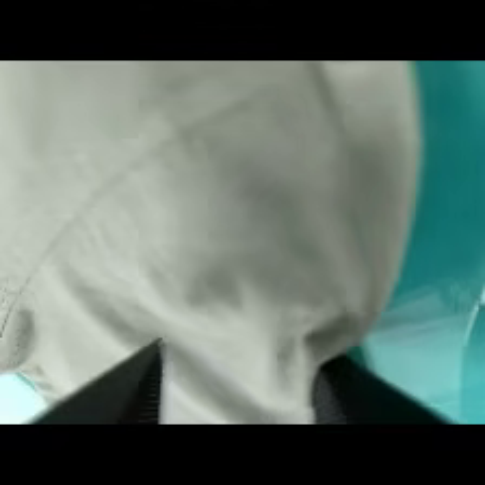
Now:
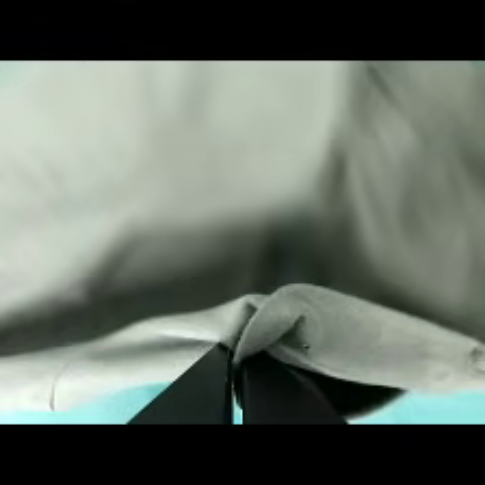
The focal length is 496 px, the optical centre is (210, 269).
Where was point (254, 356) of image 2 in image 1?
on the gripper
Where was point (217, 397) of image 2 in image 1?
on the gripper
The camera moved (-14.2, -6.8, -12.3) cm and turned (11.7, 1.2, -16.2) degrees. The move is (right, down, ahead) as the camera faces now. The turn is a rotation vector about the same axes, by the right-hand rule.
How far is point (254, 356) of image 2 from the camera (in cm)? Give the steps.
Same point in image 1: it moves with the camera, so can't triangulate
Estimated depth ≈ 14.7 cm
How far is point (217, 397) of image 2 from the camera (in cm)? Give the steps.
Same point in image 1: it moves with the camera, so can't triangulate
Estimated depth ≈ 12.1 cm
